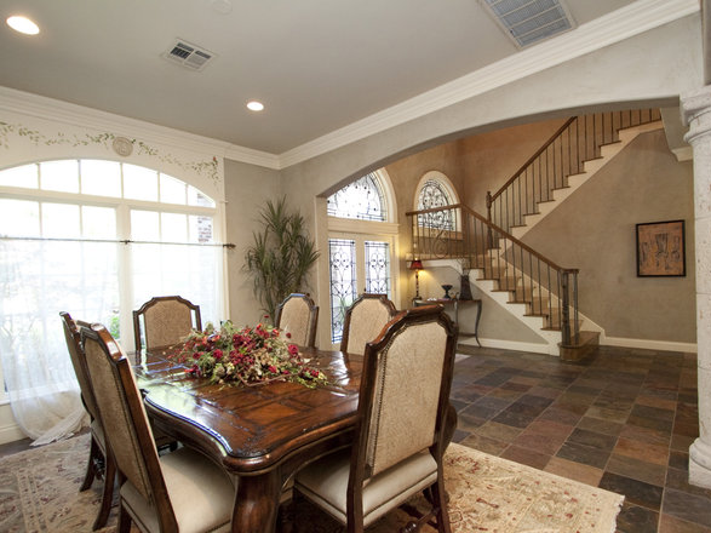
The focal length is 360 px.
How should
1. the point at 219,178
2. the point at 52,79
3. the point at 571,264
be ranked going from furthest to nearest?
the point at 571,264 → the point at 219,178 → the point at 52,79

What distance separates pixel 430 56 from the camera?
2609 millimetres

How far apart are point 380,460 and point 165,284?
127 inches

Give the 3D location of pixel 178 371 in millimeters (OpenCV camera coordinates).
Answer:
(-973, 578, 2023)

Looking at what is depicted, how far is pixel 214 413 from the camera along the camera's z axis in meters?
1.39

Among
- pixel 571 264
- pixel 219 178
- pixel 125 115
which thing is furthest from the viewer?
pixel 571 264

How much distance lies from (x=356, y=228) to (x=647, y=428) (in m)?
4.03

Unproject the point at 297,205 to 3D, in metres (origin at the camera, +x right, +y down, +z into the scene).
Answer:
(-0.72, -0.76, 4.52)

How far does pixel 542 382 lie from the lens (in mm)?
3703

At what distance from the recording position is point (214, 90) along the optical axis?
9.87ft

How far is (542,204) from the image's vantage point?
6026 millimetres

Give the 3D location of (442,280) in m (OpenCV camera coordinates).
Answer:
(1.45, 0.23, 6.04)

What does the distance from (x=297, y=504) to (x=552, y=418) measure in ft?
6.81

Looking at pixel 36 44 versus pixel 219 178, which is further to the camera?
pixel 219 178

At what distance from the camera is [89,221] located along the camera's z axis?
3.32m

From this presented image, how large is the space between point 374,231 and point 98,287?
12.2ft

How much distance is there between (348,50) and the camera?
2.52 m

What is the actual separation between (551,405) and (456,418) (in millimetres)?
1787

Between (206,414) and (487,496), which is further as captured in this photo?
(487,496)

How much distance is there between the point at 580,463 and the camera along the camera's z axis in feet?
7.16

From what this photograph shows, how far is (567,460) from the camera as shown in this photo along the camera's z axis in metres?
2.22

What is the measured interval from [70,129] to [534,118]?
387 centimetres

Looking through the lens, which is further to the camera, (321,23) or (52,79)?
(52,79)
